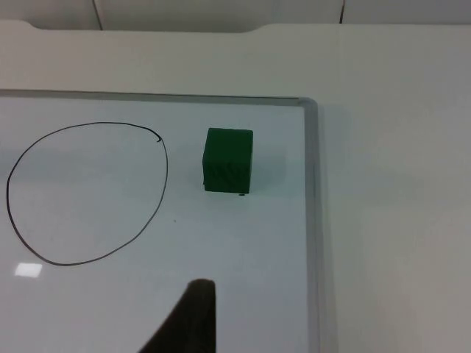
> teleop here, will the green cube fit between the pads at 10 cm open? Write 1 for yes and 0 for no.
1
